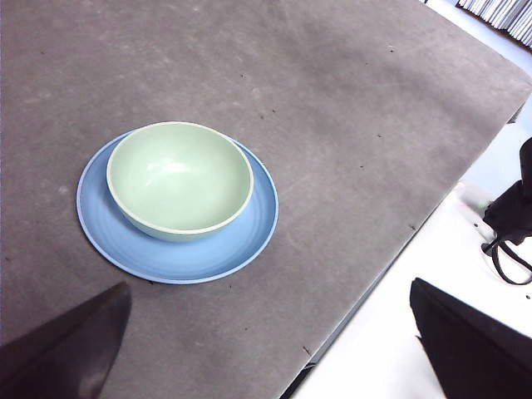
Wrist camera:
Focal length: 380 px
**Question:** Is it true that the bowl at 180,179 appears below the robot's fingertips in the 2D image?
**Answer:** no

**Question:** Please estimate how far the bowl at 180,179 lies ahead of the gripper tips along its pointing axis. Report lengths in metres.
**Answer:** 0.306

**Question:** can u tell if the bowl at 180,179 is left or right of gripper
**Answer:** left

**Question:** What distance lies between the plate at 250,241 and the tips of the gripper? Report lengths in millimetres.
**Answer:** 280

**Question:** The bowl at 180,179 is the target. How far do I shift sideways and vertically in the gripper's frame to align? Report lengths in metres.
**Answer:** left: 0.105, then down: 0.058

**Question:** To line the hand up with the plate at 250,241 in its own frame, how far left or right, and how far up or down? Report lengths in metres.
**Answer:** left: 0.024, then down: 0.111

